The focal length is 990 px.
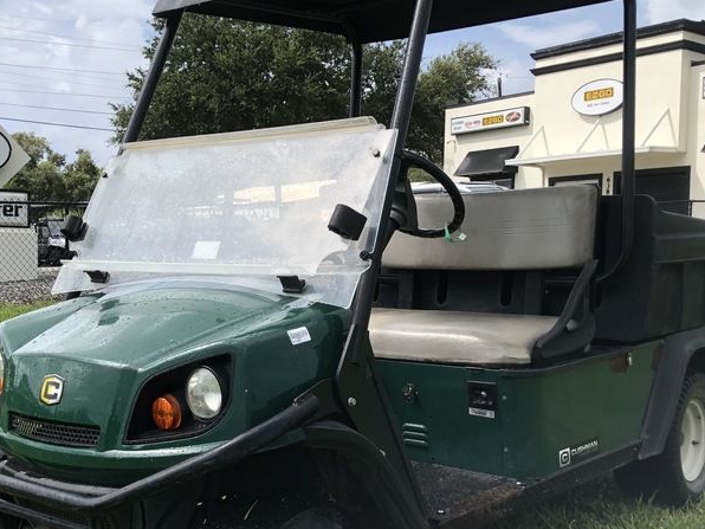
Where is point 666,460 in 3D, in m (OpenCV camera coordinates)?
(1.33, 0.83, 4.15)

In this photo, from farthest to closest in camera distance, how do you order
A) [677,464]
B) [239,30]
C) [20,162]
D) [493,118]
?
[493,118], [239,30], [20,162], [677,464]

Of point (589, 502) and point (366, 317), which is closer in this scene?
point (366, 317)

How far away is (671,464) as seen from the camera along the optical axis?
13.7 feet

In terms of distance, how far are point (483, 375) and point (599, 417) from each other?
642 mm

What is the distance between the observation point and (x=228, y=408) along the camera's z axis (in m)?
2.45

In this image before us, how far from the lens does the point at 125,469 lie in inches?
95.4

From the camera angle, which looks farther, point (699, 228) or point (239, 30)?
point (239, 30)

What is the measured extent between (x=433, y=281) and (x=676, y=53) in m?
22.4

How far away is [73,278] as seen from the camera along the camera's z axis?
3.39 meters

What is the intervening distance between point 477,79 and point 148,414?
35.9 metres

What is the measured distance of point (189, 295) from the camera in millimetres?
2854

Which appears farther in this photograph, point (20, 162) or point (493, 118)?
point (493, 118)

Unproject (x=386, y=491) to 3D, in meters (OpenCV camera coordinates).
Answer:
(0.09, 0.63, 2.69)

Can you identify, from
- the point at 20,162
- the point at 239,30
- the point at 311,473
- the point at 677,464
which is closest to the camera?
the point at 311,473

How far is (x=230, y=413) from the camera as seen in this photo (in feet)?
8.04

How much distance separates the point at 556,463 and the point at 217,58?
70.6ft

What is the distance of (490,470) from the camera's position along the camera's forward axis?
3371 millimetres

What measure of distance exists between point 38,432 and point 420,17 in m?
1.62

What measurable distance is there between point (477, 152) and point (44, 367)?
28052 mm

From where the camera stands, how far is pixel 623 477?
14.0 ft

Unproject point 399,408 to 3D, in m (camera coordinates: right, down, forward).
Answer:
(0.17, 0.53, 3.59)

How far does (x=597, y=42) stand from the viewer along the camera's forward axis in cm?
2664
